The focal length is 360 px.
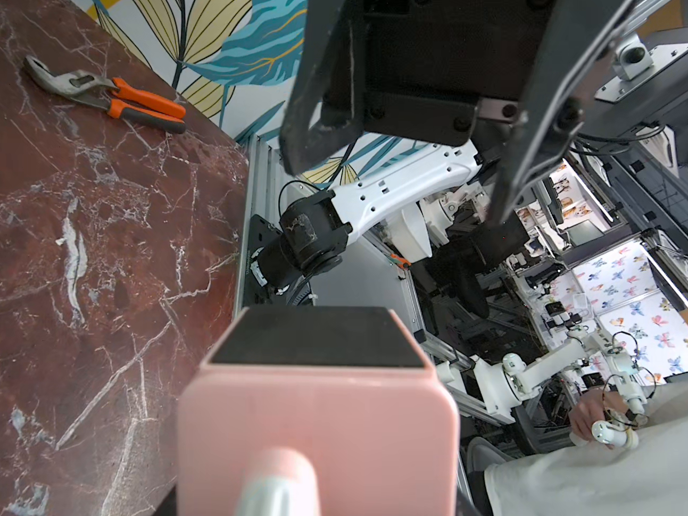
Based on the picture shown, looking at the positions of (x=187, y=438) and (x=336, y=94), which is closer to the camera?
(x=187, y=438)

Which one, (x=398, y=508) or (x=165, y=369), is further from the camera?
(x=165, y=369)

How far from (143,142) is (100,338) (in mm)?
269

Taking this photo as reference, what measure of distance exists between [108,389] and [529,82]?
1.141 feet

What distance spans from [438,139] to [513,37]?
0.044 m

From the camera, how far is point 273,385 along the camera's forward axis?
64mm

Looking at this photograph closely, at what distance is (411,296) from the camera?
1004 mm

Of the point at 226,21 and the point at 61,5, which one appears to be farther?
the point at 226,21

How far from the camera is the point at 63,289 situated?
29.6 centimetres

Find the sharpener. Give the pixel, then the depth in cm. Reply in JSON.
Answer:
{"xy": [316, 436], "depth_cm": 6.4}

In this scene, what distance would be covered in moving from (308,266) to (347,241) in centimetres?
5.6

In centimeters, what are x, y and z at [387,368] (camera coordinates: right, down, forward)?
(0.8, 2.0, 6.9)

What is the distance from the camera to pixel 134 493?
0.267 metres

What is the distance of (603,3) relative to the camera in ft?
0.367

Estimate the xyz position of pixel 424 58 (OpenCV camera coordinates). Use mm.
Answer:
(34, -80, 161)

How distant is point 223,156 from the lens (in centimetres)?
59.7

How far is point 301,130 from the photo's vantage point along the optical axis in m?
0.122

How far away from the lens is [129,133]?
0.447 metres
